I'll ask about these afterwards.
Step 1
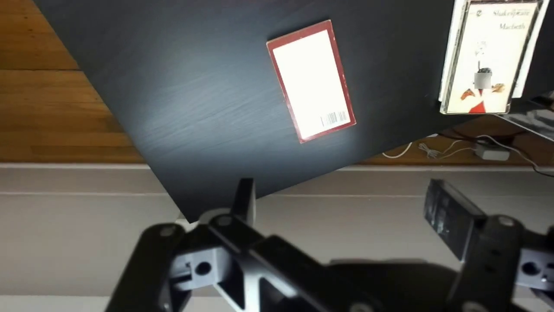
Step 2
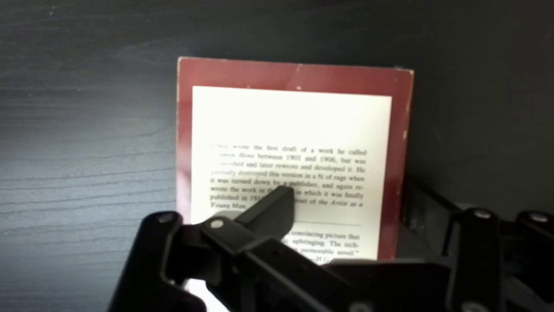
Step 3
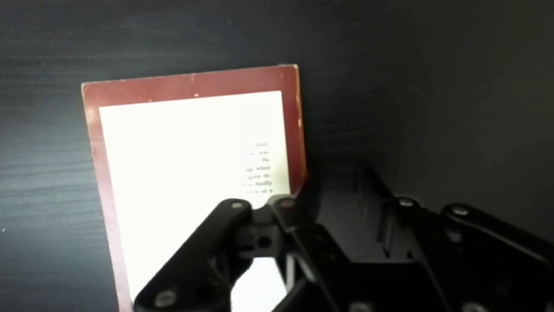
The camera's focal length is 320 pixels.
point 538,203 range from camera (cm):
18.4
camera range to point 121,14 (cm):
16.8
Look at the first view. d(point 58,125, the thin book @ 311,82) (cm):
89.9
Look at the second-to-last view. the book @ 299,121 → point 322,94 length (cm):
1.6
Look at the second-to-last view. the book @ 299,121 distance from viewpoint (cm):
14.9
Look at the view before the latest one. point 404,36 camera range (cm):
15.5
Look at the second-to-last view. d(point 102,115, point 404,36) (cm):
15.6
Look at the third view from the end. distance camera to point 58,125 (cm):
102.1
